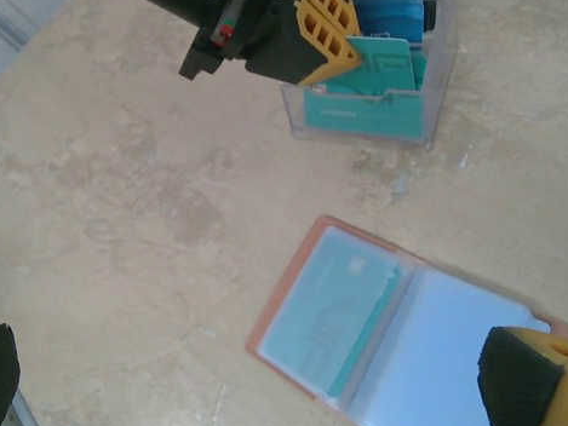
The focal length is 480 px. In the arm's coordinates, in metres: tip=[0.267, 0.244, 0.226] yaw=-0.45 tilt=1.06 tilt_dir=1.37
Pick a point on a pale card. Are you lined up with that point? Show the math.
Pale card: pixel (323, 312)
Spot straight below the gripper: (399, 418)
Offset right in the picture ~ -0.037 m
Offset up in the picture ~ 0.060 m
Picture right, in the arm's axes = (cos(yaw), sin(yaw)) = (cos(-0.45), sin(-0.45)) = (0.900, -0.435)
Picture up, in the arm's axes = (-sin(yaw), cos(yaw)) = (0.435, 0.900)
Move = offset right * picture right + offset up * picture up = -0.037 * (0.900, -0.435) + 0.060 * (0.435, 0.900) = (-0.007, 0.070) m
Goal = tip + move = (0.267, 0.244) + (-0.007, 0.070) = (0.260, 0.314) m
Length of the move = sqrt((-0.007)**2 + 0.070**2) = 0.070 m
Lined up (within 0.02 m)? 0.070 >= 0.02, so no
